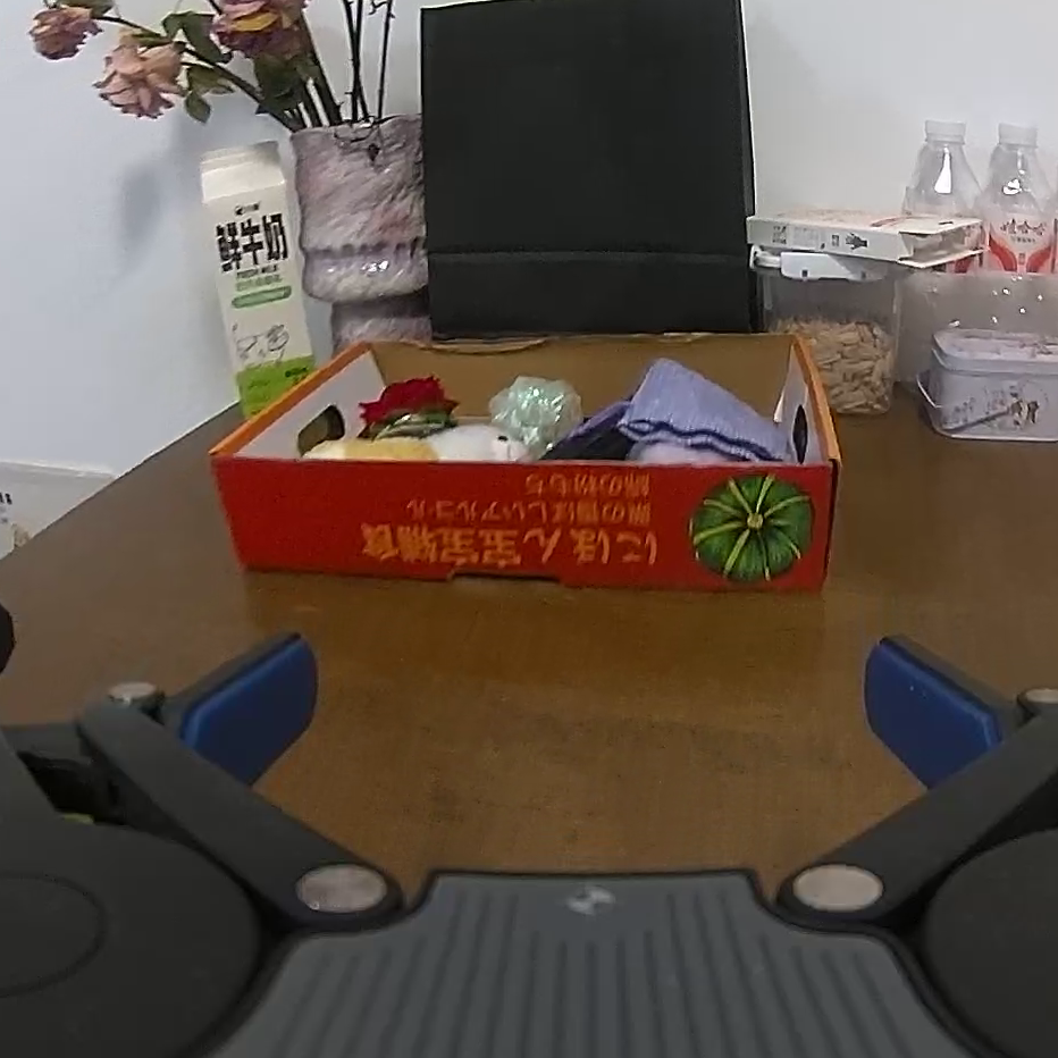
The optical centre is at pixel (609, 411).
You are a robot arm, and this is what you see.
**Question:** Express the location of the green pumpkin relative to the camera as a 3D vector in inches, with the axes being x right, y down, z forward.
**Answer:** (2.9, 1.6, 15.3)

